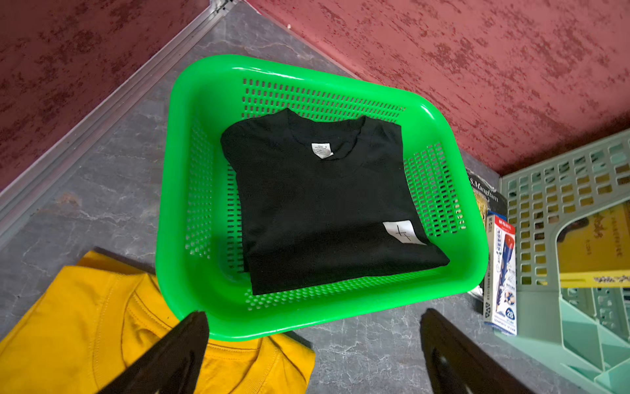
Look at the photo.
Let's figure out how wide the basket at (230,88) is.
26.9 cm

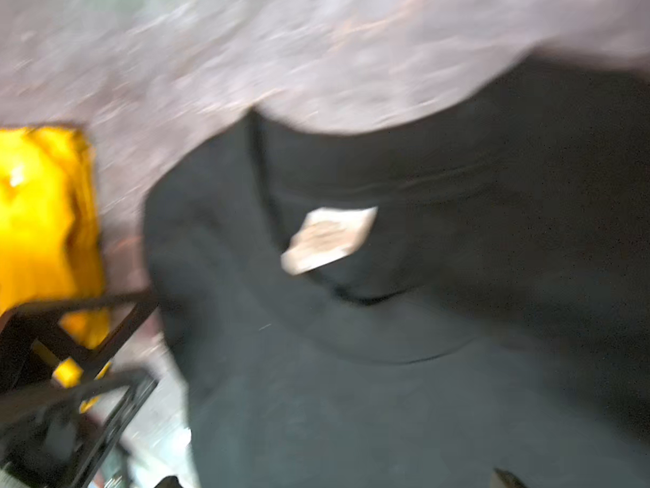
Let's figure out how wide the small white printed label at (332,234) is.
2.5 cm

